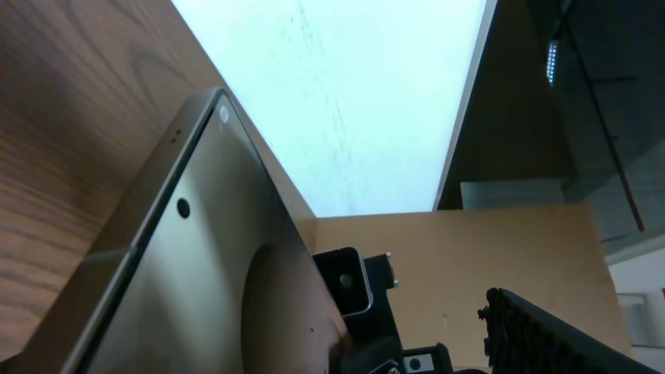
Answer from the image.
point (x=28, y=290) → point (x=333, y=109) length (cm) = 45.7
depth reading for point (x=28, y=290) (cm) = 22.0
point (x=394, y=226) depth from viewpoint (cm) = 100.1
